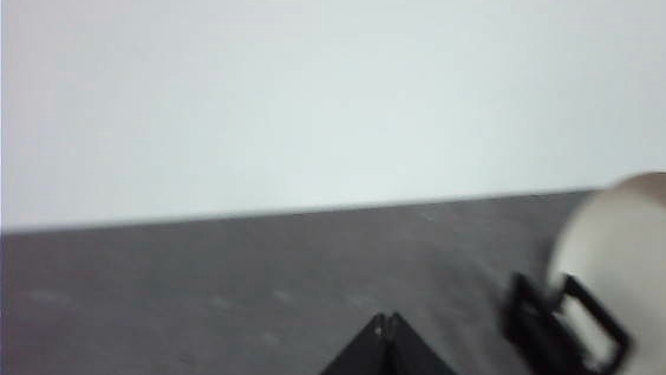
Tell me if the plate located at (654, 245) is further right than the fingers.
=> Yes
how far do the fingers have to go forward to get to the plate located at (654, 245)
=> The remaining forward travel before the fingers are even with the plate located at (654, 245) is 35.0 cm.
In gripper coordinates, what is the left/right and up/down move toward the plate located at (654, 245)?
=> To line the gripper up with the plate located at (654, 245) in its own frame, it should move 25.0 cm to the right and 12.4 cm down.
